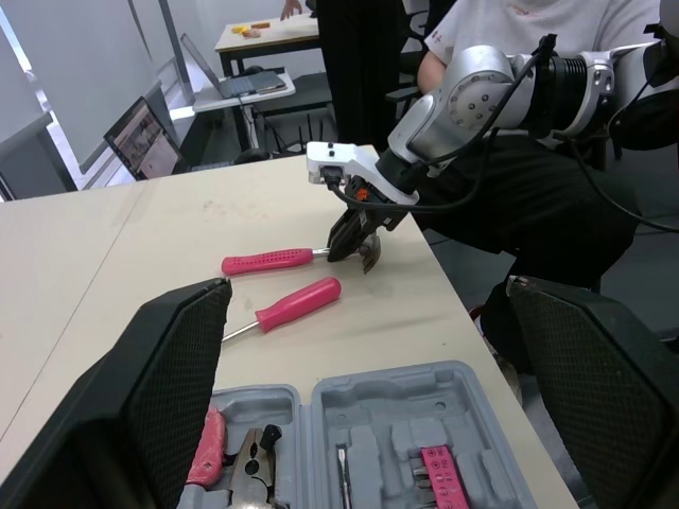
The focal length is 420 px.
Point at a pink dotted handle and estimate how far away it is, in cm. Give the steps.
Position in the image: (324, 292)
Edges: (258, 323), (340, 284)
Size in the image = sqrt((340 - 258)**2 + (323 - 284)**2) = 91 px
Real size ~ 8.6 cm
Depth = focal length * real size / size in the image = 420 * 8.6 / 91 = 39.7 cm
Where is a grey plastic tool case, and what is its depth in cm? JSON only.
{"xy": [387, 414], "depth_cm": 29.5}
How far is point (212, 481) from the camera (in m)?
0.264
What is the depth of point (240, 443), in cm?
28.9
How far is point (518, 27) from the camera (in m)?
0.890
